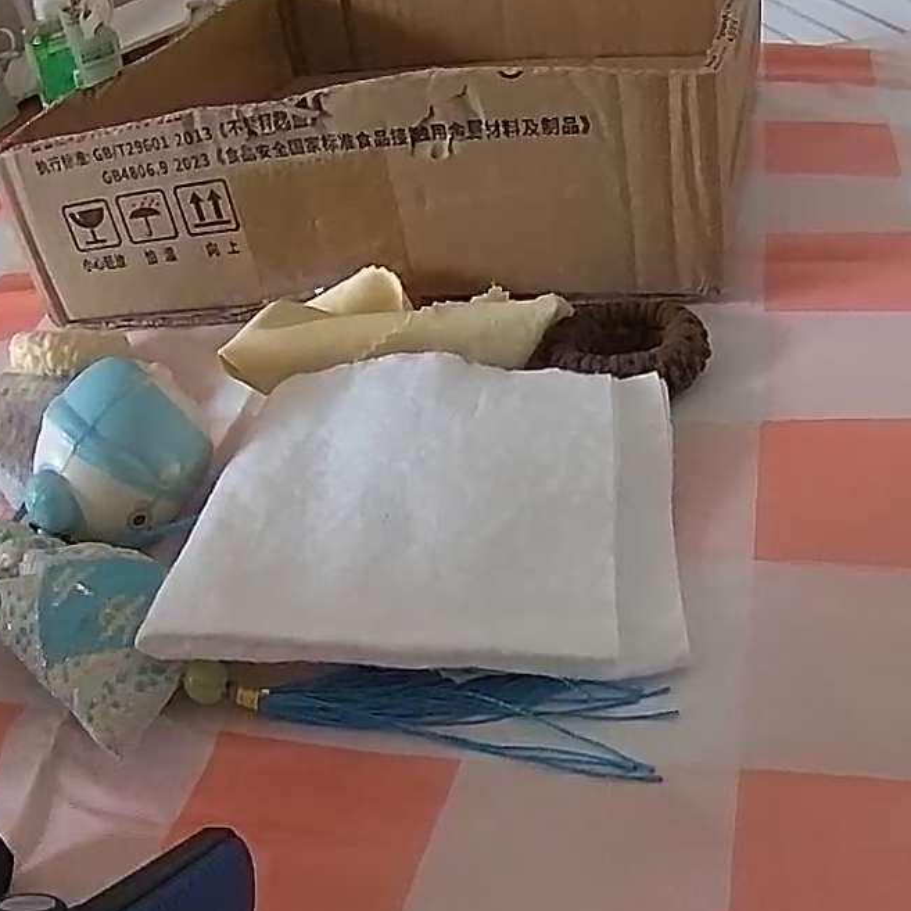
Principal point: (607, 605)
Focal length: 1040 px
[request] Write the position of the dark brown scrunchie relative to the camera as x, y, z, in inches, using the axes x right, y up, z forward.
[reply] [0.4, 3.0, 11.6]
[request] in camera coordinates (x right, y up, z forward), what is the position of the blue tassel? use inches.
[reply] [-1.4, -0.8, 8.4]
